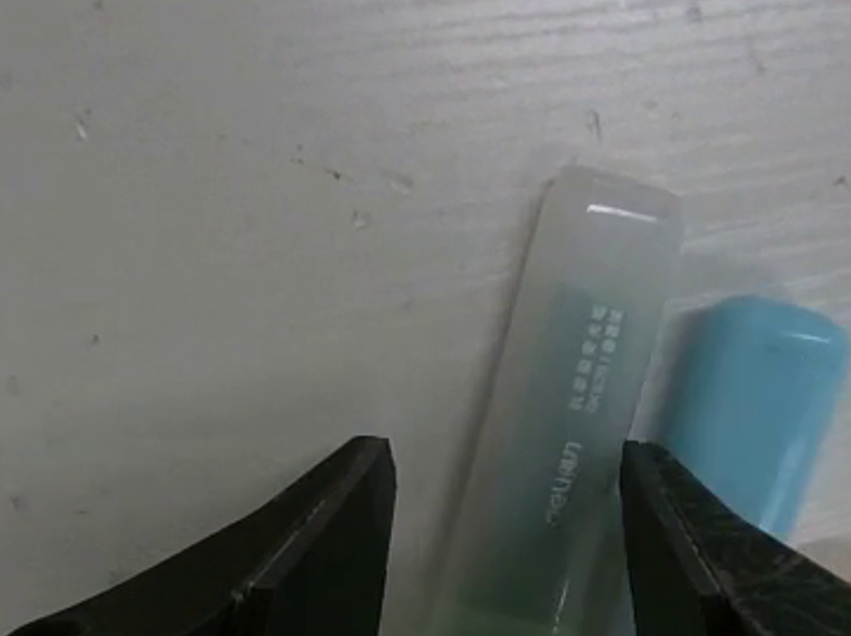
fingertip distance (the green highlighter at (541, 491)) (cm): 1.1
